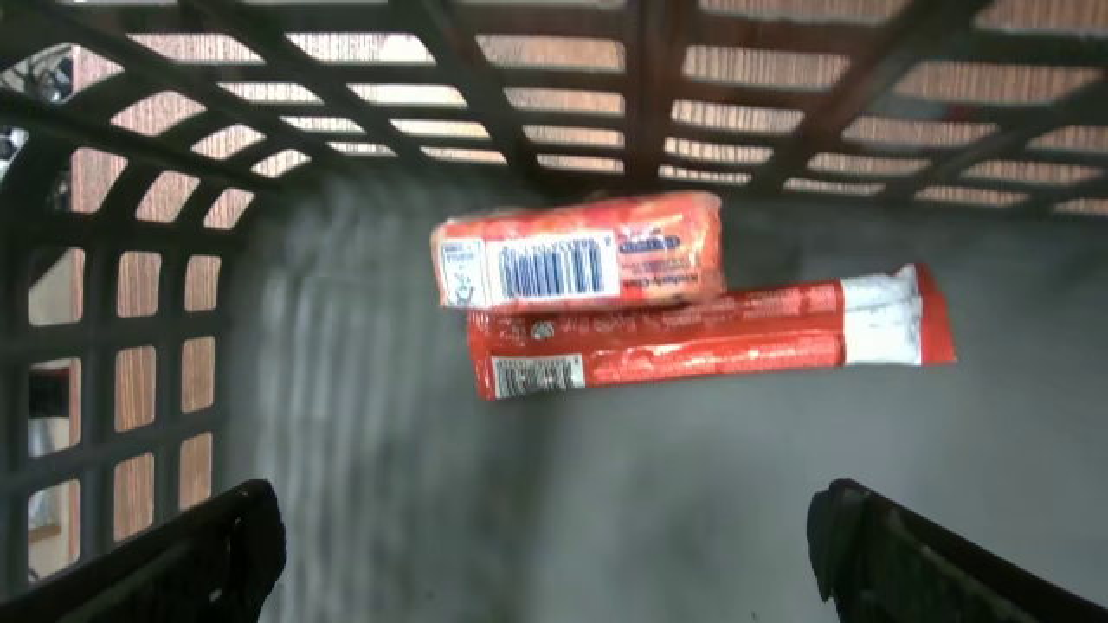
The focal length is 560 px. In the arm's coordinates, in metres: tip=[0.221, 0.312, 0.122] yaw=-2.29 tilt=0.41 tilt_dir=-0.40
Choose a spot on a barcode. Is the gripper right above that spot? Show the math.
Barcode: at (528, 374)
Where the gripper would land: (591, 390)
Offset right in the picture ≈ -0.022 m
Offset up in the picture ≈ 0.006 m
Picture right, in the arm's axes = (cos(yaw), sin(yaw)) = (cos(-2.29), sin(-2.29)) = (-0.659, -0.752)
Picture up, in the arm's axes = (-sin(yaw), cos(yaw)) = (0.752, -0.659)
Move = offset right * picture right + offset up * picture up = -0.022 * (-0.659, -0.752) + 0.006 * (0.752, -0.659) = (0.019, 0.013) m
Goal = tip + move = (0.221, 0.312) + (0.019, 0.013) = (0.240, 0.325) m
Length of the move = sqrt(0.019^2 + 0.013^2) = 0.023 m
Lined up (within 0.02 m)? 0.023 >= 0.02, so no
